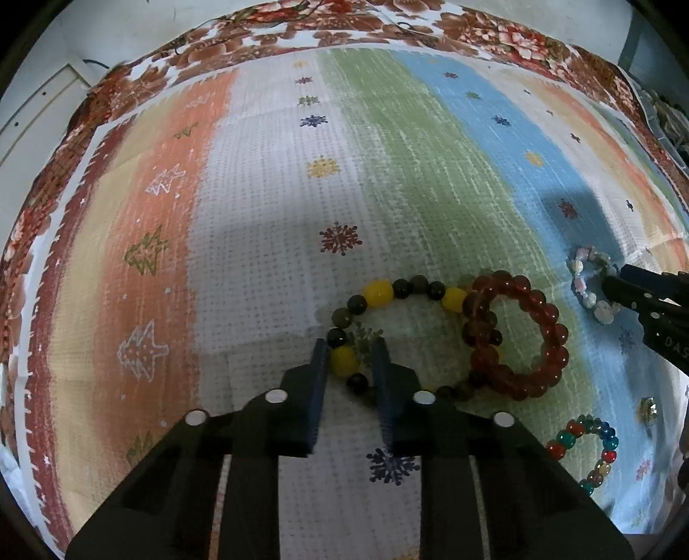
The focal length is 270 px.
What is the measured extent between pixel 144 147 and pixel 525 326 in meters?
0.381

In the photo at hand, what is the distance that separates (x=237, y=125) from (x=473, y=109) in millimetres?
238

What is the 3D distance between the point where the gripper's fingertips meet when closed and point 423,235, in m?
0.076

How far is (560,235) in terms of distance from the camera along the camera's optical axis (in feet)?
0.477

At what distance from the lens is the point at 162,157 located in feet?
0.613

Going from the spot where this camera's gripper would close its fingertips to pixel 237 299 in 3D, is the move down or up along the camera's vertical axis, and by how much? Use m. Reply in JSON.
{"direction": "up", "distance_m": 0.027}

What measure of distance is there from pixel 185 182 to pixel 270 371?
0.526ft

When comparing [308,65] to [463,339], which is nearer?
[463,339]

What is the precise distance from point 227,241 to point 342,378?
0.332ft

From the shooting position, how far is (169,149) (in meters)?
0.191

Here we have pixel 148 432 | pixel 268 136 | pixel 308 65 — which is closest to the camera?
pixel 148 432

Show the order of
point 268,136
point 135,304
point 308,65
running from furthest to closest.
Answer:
point 308,65, point 268,136, point 135,304

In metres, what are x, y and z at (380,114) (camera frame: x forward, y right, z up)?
(0.197, 0.028, 0.150)

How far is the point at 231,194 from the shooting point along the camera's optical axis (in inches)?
6.22

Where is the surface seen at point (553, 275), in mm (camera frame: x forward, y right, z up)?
(133, 130, 6)

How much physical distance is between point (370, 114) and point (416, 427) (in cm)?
22.9

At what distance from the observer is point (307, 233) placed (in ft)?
0.473

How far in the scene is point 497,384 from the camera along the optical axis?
10.0 cm

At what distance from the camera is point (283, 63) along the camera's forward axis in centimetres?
26.7

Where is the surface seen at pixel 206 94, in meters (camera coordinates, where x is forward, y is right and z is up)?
(0.241, -0.186, 0.248)

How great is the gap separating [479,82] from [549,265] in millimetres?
287

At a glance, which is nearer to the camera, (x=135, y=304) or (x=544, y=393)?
(x=544, y=393)

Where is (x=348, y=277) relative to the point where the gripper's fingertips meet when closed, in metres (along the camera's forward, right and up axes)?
(0.003, 0.000, 0.038)

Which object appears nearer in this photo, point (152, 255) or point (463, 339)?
point (463, 339)

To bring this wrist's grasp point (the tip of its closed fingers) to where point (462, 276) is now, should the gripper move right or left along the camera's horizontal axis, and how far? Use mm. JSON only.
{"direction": "right", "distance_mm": 61}

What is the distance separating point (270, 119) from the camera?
197 millimetres

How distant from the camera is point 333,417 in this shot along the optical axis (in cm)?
10.5
